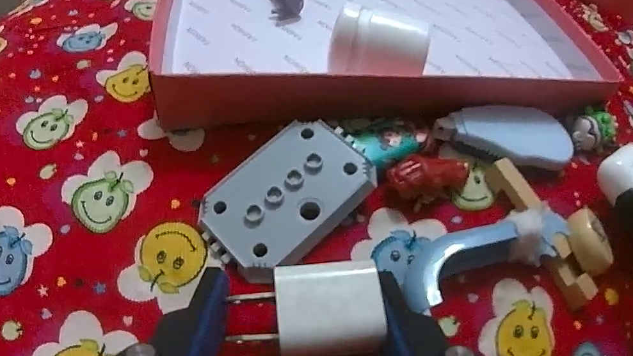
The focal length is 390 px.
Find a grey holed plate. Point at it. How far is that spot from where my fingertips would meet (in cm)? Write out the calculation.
Where the fingertips would meet: pixel (294, 281), depth ≈ 13.1 cm
Grey holed plate: pixel (288, 205), depth ≈ 14.3 cm
Ahead = object depth - fingertip depth = 14.3 - 13.1 = 1.2 cm
Right of the fingertips ≈ -0.2 cm
Down from the fingertips ≈ -2.5 cm
Straight-line distance = √(ahead² + right² + down²) = √(1.2² + (-0.2)² + (-2.5)²) = 2.8 cm
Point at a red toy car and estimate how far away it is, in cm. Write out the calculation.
Position in the image: (424, 173)
Edges: (419, 154), (436, 200)
Size in the image = √((436 - 419)² + (200 - 154)²) = 49 px
True size ≈ 2.0 cm
Depth = focal length · true size / size in the image = 390 · 2.0 / 49 = 15.9 cm
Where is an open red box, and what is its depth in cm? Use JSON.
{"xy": [376, 97], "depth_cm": 16.7}
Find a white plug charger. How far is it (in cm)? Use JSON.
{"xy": [330, 310], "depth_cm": 9.7}
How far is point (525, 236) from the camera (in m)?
0.126
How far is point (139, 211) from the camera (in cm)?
14.9
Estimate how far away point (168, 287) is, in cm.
13.2
